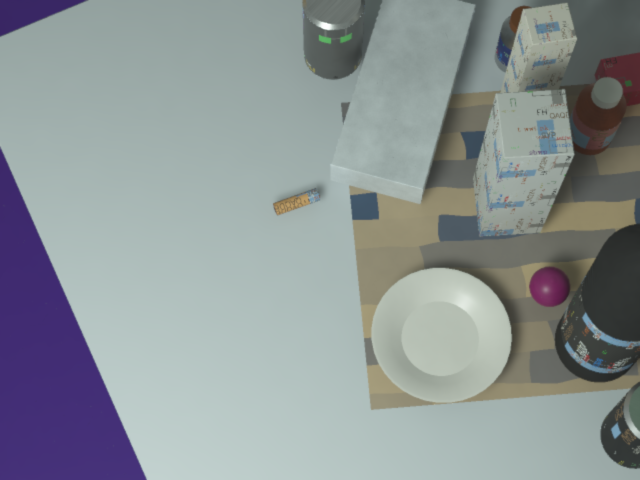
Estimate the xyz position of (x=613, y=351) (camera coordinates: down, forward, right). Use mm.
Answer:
(106, 1264, 280)

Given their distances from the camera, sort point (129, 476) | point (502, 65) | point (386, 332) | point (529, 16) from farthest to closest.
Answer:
point (129, 476) → point (502, 65) → point (386, 332) → point (529, 16)

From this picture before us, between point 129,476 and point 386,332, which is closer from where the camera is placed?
point 386,332

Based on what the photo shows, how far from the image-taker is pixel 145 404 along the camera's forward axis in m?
1.368

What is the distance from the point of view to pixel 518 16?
4.665 ft

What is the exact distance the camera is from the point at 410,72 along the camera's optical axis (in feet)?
4.763

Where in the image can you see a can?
(333, 36)

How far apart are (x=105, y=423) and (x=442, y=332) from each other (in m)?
1.017

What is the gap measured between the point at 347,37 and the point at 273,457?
447 millimetres

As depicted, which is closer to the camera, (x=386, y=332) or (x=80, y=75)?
(x=386, y=332)

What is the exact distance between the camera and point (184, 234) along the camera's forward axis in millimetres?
1433

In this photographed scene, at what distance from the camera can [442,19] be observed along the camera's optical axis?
147.4 cm

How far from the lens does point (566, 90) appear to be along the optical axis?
149.1cm

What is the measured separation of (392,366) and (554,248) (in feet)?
0.733

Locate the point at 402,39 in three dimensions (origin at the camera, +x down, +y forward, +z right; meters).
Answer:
(-0.222, 1.466, 0.091)

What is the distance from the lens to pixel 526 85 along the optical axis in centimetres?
136.4

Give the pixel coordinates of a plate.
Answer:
(441, 335)

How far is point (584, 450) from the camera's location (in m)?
1.350

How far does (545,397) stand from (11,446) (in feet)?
3.829
